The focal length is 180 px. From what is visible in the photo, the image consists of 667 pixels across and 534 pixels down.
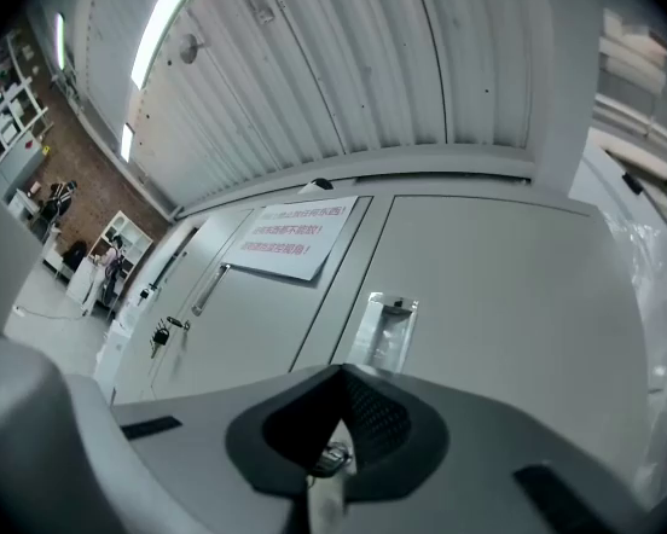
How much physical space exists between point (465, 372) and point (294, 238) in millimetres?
243

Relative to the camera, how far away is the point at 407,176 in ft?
3.378

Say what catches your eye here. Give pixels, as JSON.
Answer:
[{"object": "small lock", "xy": [330, 457]}]

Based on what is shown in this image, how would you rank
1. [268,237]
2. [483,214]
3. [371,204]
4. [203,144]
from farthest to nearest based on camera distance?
[203,144] → [268,237] → [371,204] → [483,214]

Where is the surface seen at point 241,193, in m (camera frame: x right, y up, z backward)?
(-1.059, 0.840, -1.904)

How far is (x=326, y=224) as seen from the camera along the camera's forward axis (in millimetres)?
245

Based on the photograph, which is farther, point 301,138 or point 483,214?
point 301,138

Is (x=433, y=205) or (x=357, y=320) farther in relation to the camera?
(x=433, y=205)

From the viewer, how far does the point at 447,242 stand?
0.158 metres

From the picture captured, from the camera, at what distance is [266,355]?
0.534ft

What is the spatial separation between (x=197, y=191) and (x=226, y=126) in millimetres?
1834

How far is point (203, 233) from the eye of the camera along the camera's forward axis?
1.549 ft

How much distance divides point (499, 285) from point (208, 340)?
1.077ft

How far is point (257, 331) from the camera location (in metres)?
0.185

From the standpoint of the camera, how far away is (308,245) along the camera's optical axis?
0.232m

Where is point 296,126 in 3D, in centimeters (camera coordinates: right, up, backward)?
(-29.1, 109.0, -120.9)

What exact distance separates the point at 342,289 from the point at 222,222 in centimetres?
42.9

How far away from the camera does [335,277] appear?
0.617ft
